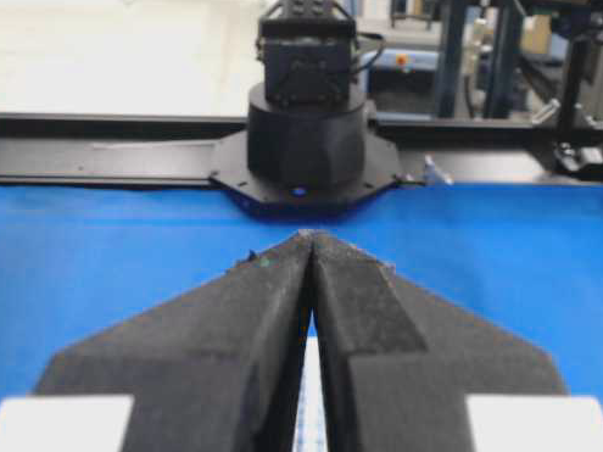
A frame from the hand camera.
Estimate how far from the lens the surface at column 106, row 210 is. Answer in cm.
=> 71.4 centimetres.
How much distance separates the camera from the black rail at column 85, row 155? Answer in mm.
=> 807 millimetres.
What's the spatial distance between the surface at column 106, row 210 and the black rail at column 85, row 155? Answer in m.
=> 0.119 metres.
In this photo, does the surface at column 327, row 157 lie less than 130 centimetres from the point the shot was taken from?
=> Yes.
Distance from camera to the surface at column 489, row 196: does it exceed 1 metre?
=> No.
